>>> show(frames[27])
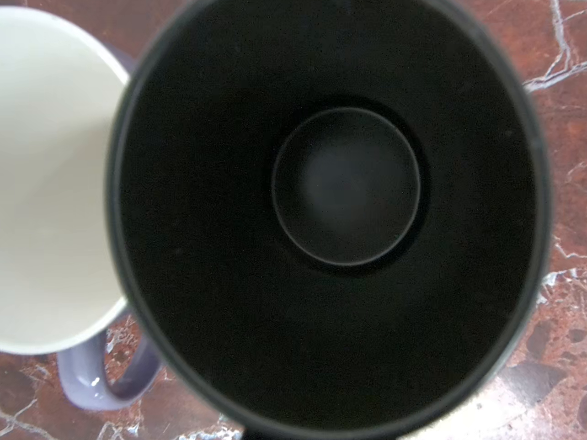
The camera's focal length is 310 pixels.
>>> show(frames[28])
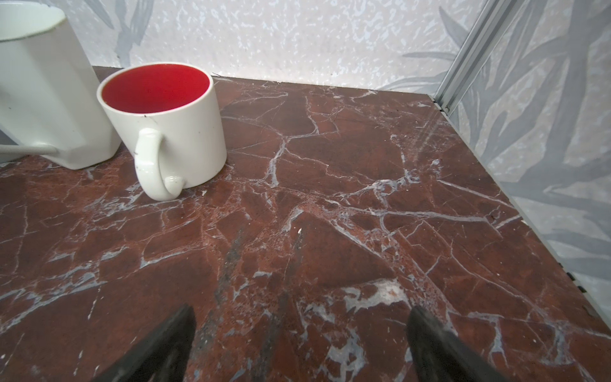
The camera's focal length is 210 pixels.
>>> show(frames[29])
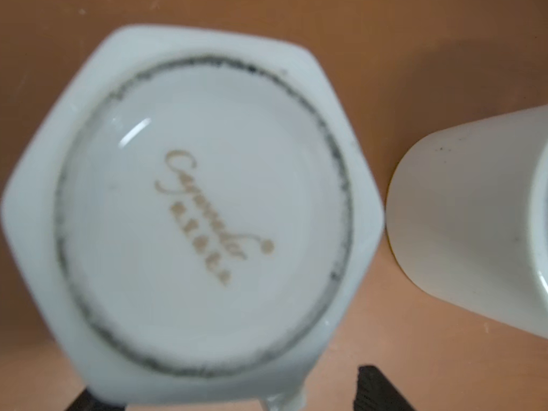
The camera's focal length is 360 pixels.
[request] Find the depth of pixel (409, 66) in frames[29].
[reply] I'd estimate 19.4 cm.
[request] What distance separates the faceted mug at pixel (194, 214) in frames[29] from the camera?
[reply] Maybe 5.5 cm.
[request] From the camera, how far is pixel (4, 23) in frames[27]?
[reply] The depth is 8.6 cm.
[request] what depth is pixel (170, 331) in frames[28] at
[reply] Depth: 7.7 cm.
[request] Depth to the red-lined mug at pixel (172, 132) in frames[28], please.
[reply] Roughly 16.5 cm from the viewpoint.
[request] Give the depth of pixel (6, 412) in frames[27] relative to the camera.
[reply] Approximately 21.3 cm.
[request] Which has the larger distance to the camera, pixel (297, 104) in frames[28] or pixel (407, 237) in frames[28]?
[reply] Pixel (297, 104) in frames[28] sits farther back.
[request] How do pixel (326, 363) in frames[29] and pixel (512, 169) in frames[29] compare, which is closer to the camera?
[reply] Looks like pixel (512, 169) in frames[29].
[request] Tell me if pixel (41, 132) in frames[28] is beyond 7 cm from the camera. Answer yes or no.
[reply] yes
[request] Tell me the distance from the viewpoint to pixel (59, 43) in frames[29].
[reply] Estimated at 14.5 cm.
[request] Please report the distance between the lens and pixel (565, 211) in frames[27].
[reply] I'd say 14.1 cm.
